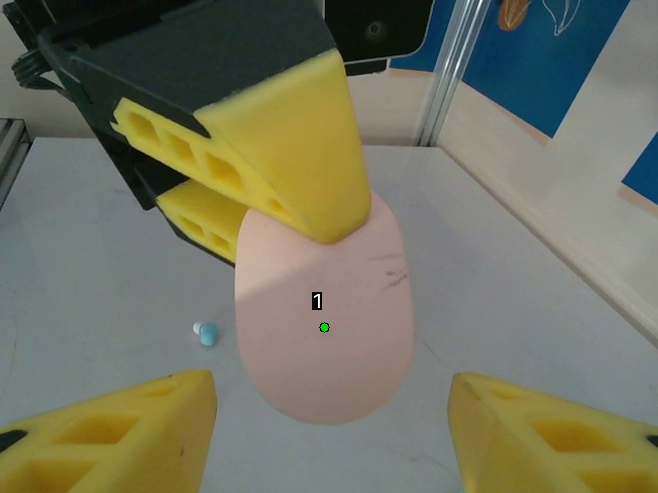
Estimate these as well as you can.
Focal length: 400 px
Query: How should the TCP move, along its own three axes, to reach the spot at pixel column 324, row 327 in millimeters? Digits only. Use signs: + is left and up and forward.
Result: +2, +19, +0
